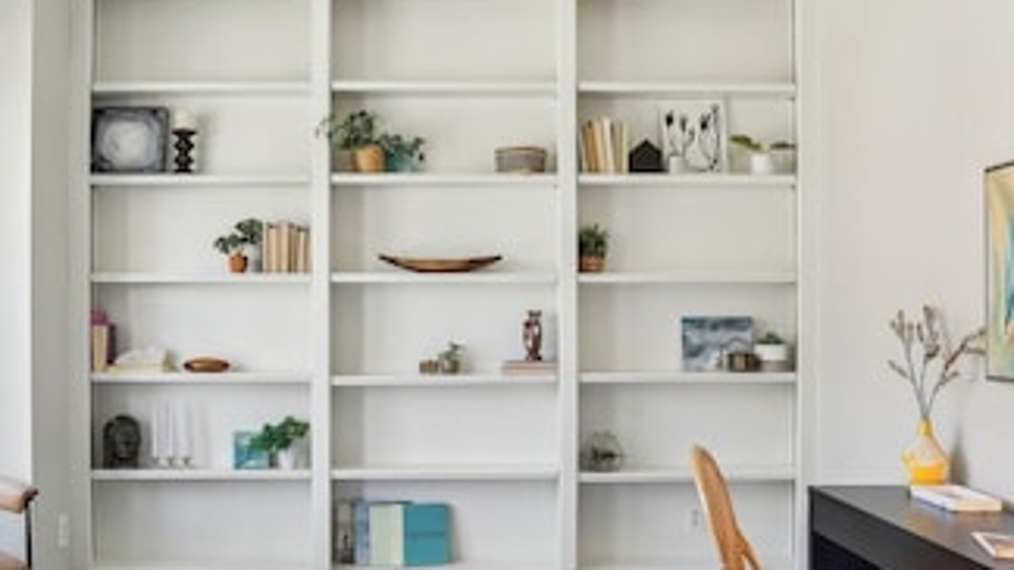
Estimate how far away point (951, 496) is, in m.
2.638
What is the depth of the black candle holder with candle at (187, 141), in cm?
397.7
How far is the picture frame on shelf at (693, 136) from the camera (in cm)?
399.2
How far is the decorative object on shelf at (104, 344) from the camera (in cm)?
391.8
